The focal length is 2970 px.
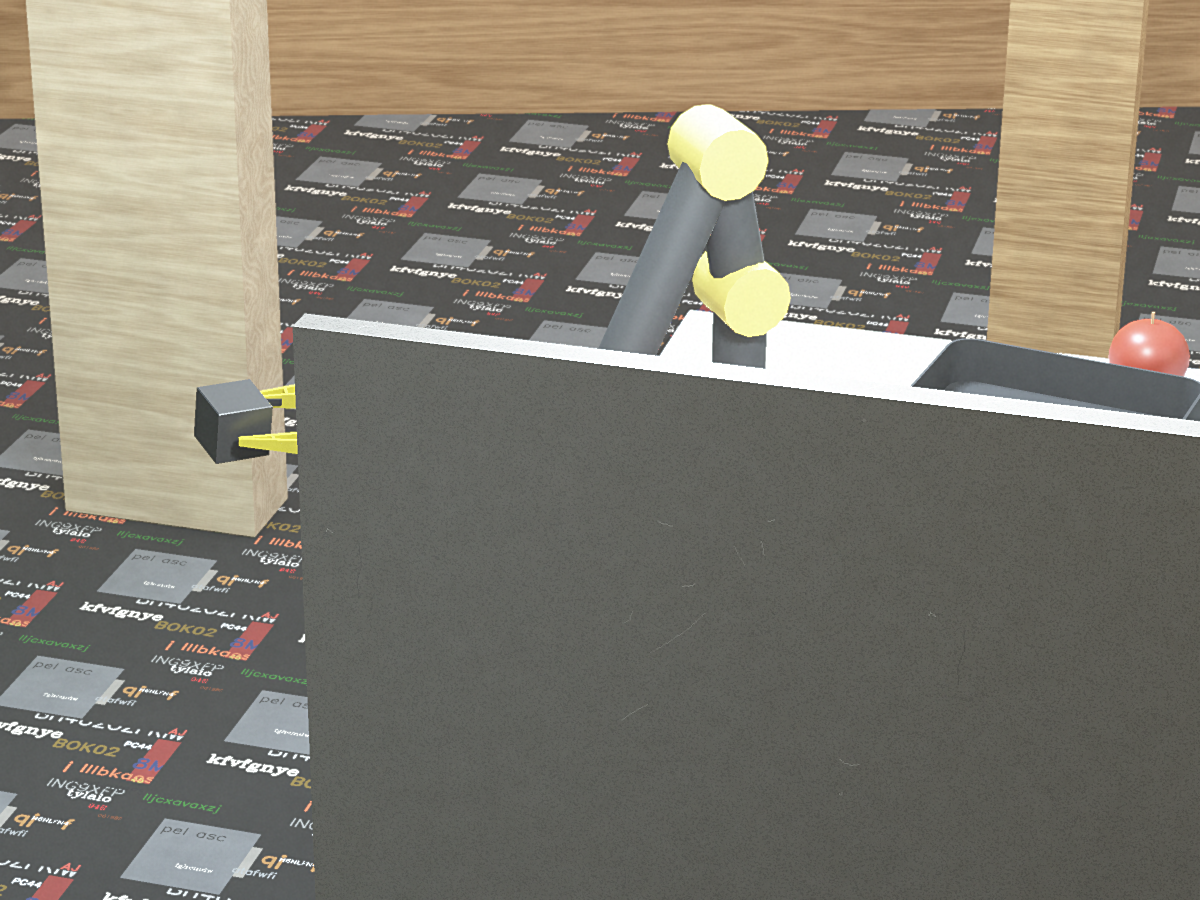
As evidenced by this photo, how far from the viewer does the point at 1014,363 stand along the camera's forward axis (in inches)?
98.45

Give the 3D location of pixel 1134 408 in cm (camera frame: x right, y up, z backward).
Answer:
(44.5, 3.5, -247.0)

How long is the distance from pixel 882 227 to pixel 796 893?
341.4 cm

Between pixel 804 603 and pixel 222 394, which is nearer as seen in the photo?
pixel 804 603

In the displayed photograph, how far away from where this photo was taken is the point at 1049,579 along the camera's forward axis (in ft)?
5.405

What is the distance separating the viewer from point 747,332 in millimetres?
2312

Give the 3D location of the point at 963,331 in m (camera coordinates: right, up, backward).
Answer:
(0.577, 0.188, -4.708)

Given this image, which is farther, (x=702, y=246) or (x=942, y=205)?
(x=942, y=205)

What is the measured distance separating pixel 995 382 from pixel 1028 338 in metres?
1.294

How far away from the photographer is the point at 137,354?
3.971 metres

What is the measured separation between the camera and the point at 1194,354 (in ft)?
15.202

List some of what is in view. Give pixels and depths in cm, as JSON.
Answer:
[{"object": "block", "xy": [231, 419], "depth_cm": 217.9}]

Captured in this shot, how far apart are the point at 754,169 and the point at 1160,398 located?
43.6cm

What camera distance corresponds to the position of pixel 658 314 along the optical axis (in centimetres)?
226.0

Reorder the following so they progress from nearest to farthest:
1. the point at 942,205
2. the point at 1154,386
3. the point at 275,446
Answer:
the point at 275,446 < the point at 1154,386 < the point at 942,205

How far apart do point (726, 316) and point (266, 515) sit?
73.69 inches

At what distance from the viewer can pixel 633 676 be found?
68.84 inches

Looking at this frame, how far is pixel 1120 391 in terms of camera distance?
246.9 cm
